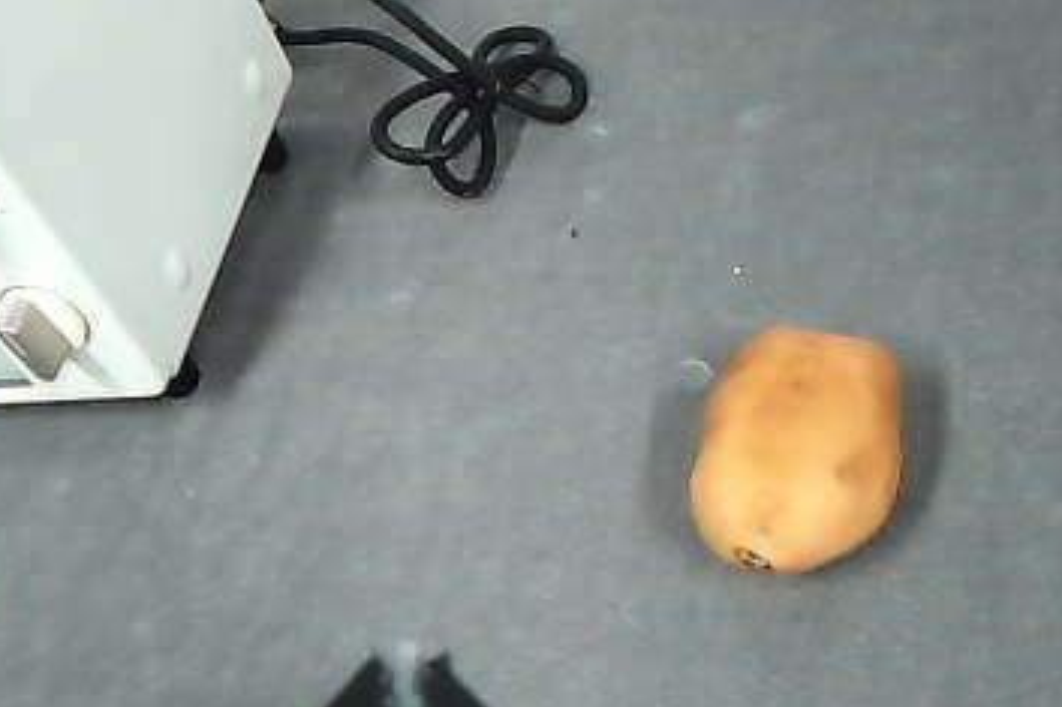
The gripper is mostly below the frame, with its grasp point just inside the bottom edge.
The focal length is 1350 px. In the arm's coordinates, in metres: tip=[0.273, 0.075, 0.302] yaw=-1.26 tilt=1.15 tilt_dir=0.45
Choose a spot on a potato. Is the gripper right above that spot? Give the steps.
Potato: pixel (795, 473)
Going straight down, the gripper lands: below the picture
Gap right in the picture ≈ 0.056 m
Gap up in the picture ≈ 0.205 m
Picture right, in the arm's axes = (cos(yaw), sin(yaw)) = (cos(-1.26), sin(-1.26)) = (0.306, -0.952)
Picture up, in the arm's axes = (-sin(yaw), cos(yaw)) = (0.952, 0.306)
Move = gap right × picture right + gap up × picture up = 0.056 × (0.306, -0.952) + 0.205 × (0.952, 0.306) = (0.212, 0.009) m
New position = tip + move = (0.273, 0.075) + (0.212, 0.009) = (0.485, 0.084) m
Length of the move = √(0.212² + 0.009²) = 0.212 m
Lined up (within 0.02 m)? 0.212 ≥ 0.02, so no
